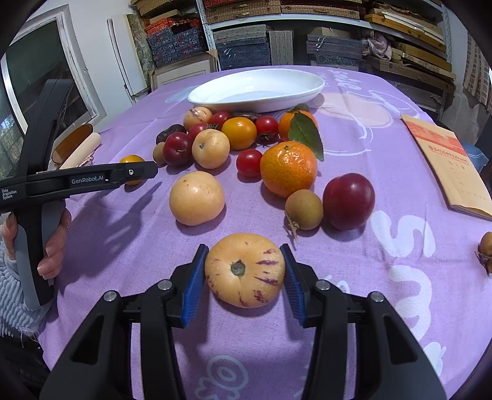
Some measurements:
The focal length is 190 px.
Shove the mandarin at (289, 164) toward the pale yellow fruit at (197, 200): does it go left or right in this picture?
left
After turning this image a quarter turn clockwise, is the pale yellow fruit at (197, 200) above or below the mandarin at (289, 164)?
above
